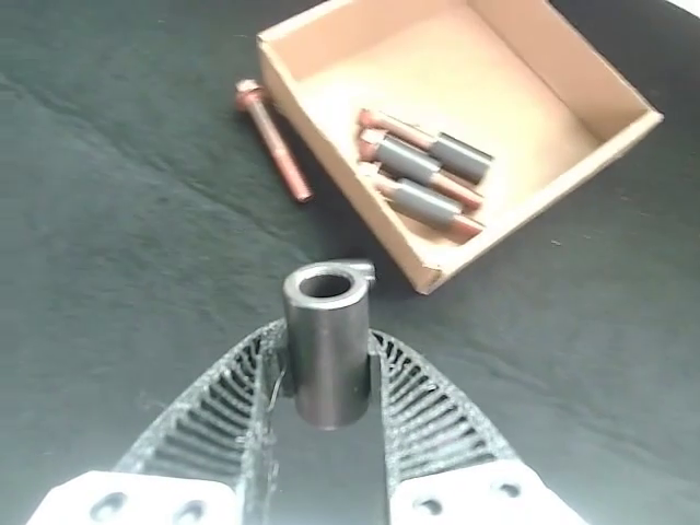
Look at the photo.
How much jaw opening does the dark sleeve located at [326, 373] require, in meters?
0.020 m
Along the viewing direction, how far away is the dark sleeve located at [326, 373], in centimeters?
12.0 cm
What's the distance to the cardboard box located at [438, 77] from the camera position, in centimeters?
33.5 cm
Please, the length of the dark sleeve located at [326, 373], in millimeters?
43 mm
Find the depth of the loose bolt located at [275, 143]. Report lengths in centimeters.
29.9 cm
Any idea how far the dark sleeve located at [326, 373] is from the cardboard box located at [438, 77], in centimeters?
27.0 cm
